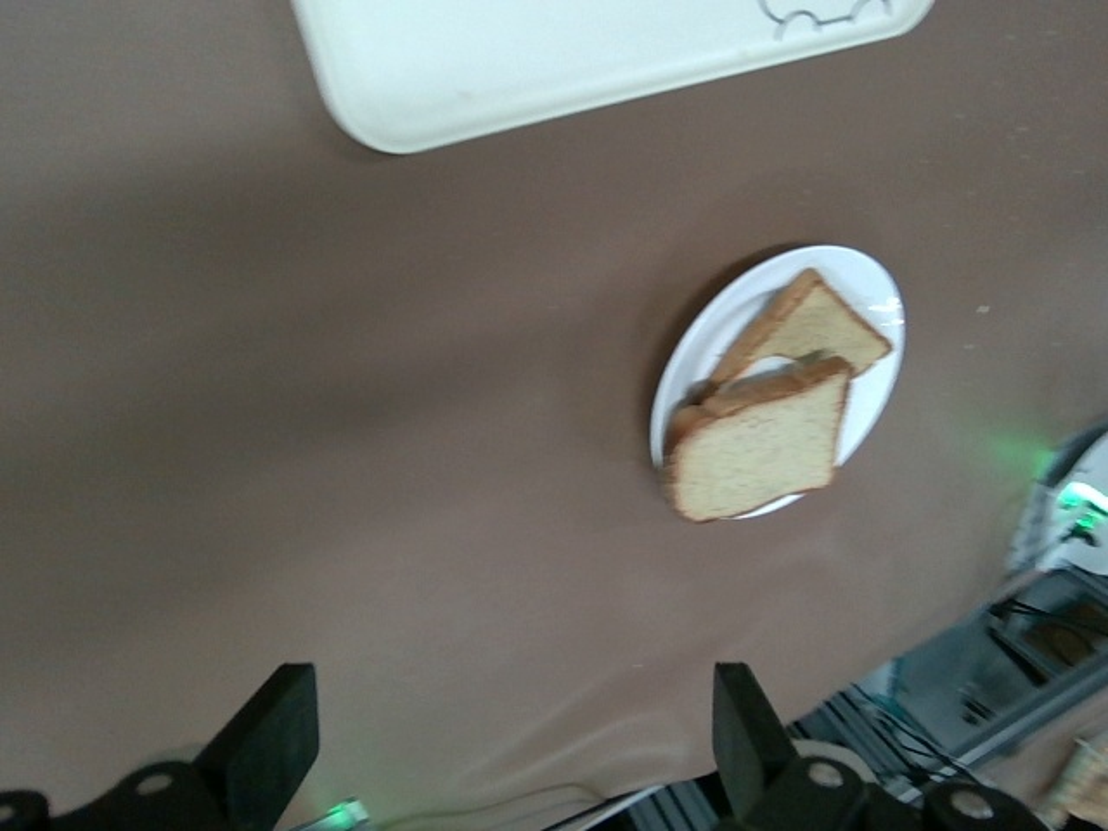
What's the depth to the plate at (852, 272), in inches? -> 18.6 in.
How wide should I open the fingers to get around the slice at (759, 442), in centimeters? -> 13.8 cm.
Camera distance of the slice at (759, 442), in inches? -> 18.6 in.
